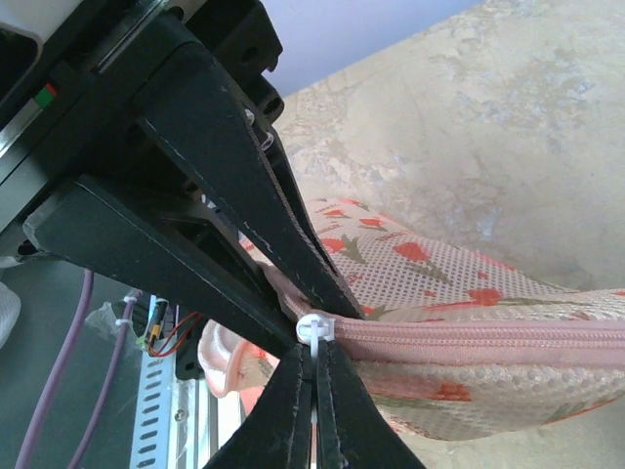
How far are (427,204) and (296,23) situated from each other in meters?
0.327

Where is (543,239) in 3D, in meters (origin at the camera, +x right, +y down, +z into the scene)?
(0.179, 0.006, 0.295)

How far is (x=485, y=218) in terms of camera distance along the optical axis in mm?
324

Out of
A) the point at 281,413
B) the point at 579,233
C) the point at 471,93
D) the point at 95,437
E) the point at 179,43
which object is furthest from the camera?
the point at 471,93

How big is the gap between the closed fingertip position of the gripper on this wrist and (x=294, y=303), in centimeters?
2.0

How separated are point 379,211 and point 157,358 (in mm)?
262

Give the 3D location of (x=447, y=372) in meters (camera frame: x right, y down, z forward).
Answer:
(0.030, 0.032, 0.086)

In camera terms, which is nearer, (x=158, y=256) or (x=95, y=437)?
(x=158, y=256)

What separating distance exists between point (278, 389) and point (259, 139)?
82mm

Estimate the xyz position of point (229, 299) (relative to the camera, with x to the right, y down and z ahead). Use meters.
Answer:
(-0.021, 0.017, 0.095)

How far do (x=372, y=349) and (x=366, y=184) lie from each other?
0.321 metres

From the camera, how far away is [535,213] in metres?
0.309

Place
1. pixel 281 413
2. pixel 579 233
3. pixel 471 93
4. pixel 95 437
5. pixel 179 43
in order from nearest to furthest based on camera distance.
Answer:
pixel 281 413, pixel 179 43, pixel 579 233, pixel 95 437, pixel 471 93

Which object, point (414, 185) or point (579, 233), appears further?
point (414, 185)

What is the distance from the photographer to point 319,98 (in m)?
0.516

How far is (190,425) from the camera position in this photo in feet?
1.067

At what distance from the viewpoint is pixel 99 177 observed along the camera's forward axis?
96 millimetres

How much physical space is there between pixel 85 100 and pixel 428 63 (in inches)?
18.30

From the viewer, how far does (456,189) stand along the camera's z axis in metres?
0.352

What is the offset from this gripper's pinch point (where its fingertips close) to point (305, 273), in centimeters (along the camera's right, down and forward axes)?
(-0.3, -2.3, 0.1)

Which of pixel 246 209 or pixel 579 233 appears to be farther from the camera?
pixel 579 233

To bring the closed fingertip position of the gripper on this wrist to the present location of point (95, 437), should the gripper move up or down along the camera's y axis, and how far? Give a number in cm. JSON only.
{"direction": "down", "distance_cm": 16.0}

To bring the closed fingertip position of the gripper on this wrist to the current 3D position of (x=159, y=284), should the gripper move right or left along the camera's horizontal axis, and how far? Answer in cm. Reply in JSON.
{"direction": "left", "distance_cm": 3.8}

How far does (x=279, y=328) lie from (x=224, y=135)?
50mm

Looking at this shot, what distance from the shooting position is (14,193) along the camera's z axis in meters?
0.086

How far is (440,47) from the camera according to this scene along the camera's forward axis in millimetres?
475

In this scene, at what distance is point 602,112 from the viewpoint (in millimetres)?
335
